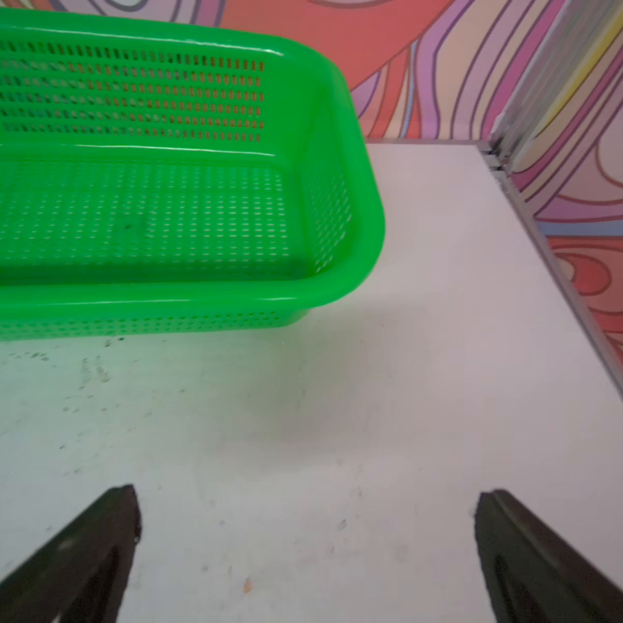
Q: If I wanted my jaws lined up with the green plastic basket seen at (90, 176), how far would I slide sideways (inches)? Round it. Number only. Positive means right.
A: -9
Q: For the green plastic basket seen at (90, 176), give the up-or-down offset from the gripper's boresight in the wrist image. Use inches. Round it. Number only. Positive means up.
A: 2
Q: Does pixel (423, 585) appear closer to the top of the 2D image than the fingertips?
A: no
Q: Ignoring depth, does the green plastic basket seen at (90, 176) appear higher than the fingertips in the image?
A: yes
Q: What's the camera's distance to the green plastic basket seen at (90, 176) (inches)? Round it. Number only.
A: 13
